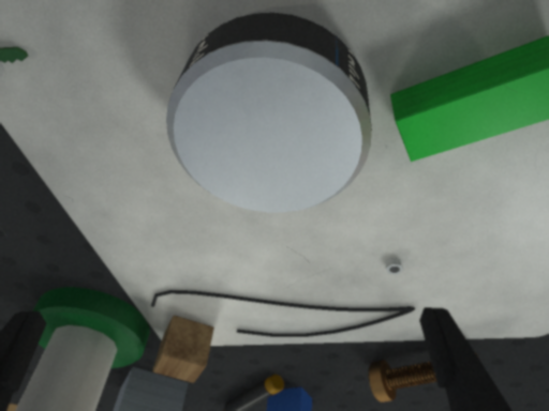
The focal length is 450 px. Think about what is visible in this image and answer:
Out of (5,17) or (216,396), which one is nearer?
(5,17)

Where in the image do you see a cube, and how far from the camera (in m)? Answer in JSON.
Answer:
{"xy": [183, 349], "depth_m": 0.334}

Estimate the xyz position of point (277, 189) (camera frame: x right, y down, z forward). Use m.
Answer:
(0.001, -0.007, 0.202)

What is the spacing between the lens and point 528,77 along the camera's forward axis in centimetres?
16.9

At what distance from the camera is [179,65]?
20.3cm

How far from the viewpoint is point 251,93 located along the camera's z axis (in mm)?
169

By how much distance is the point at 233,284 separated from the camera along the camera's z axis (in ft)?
1.033

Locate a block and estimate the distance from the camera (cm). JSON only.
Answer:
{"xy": [475, 101], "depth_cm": 17.7}

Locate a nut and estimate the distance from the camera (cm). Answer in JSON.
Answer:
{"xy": [394, 267], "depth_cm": 28.5}

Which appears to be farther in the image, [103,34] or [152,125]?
[152,125]

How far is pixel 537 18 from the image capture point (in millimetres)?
175

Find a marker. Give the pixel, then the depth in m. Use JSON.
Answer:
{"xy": [255, 394], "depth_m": 0.410}

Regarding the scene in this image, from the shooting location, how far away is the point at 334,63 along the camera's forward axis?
0.536ft

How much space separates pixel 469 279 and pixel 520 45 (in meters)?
0.156

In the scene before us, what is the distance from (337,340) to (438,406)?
0.145 metres

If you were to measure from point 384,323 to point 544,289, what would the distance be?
106 mm

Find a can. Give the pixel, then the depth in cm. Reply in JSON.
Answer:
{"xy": [271, 113], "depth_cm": 17.5}

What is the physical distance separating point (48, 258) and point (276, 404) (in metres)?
0.238

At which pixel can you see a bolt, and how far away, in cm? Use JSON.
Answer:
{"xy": [397, 378], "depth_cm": 35.0}

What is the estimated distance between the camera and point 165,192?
10.18 inches

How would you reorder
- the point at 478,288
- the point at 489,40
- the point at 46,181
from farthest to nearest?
the point at 478,288
the point at 46,181
the point at 489,40

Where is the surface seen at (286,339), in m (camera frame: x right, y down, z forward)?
(0.010, 0.107, 0.361)

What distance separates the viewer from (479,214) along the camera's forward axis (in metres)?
0.248
